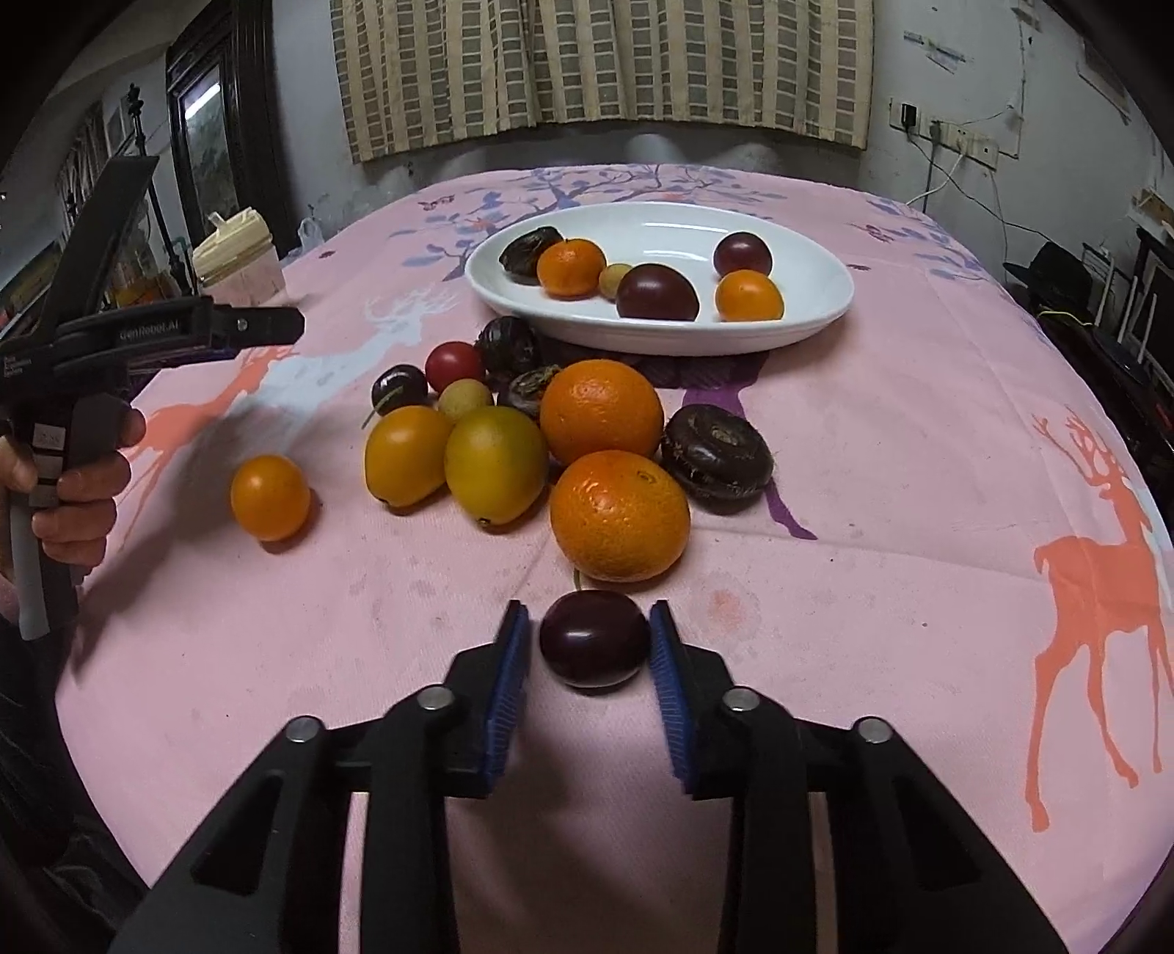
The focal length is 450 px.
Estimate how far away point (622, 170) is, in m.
0.584
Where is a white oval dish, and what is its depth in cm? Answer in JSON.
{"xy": [808, 323], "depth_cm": 18.8}
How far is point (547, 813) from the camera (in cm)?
9.7
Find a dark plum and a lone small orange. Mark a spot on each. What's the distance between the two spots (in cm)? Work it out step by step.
Dark plum: at (595, 639), depth ≈ 11.0 cm
Lone small orange: at (270, 497), depth ≈ 14.8 cm
Difference in the image plane ≈ 13.4 cm
Depth difference = 14.8 − 11.0 = 3.8 cm
Straight-line distance = √(difference in the image plane² + depth difference²) = √(13.4² + 3.8²) = 13.9 cm
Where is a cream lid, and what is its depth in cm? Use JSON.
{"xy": [239, 257], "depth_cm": 26.0}
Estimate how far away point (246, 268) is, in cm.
27.1
